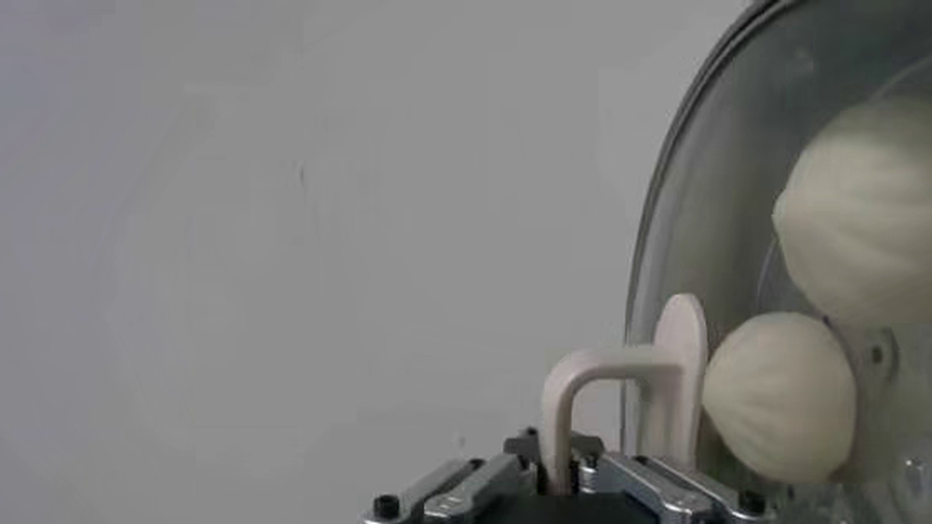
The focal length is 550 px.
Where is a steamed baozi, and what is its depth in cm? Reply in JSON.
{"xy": [780, 390], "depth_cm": 22.9}
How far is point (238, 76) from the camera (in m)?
0.456
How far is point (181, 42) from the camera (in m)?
0.452
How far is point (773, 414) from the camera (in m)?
0.229
